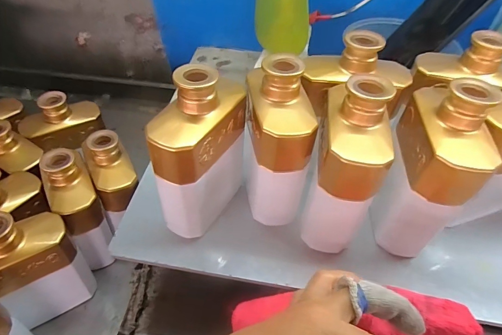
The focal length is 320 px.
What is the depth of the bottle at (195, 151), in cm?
32.3
